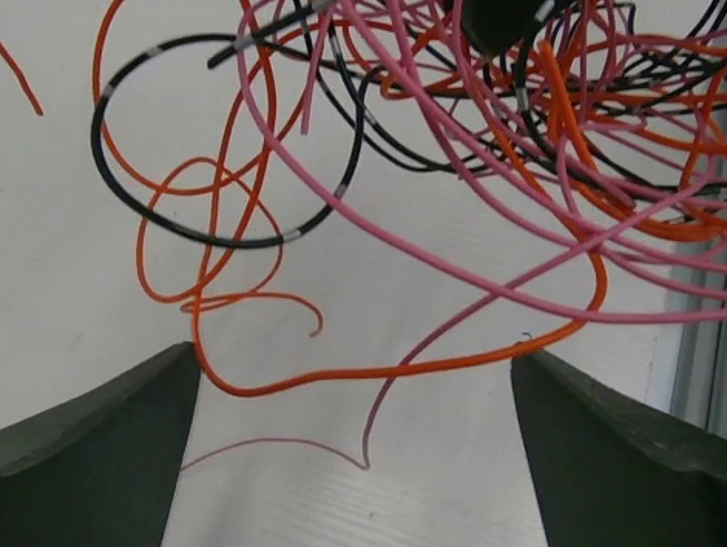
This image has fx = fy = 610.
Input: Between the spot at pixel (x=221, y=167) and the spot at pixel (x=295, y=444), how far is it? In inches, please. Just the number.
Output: 6.2
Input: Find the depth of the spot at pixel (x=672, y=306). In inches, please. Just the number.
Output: 12.3
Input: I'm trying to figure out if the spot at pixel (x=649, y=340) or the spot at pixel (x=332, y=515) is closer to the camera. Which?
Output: spot at pixel (x=332, y=515)
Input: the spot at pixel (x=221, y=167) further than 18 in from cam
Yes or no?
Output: No.
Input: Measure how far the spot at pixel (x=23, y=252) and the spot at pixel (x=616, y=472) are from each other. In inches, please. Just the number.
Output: 12.5
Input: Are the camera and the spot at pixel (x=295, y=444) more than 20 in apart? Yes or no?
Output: No.
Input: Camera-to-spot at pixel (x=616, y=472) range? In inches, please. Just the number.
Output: 3.6
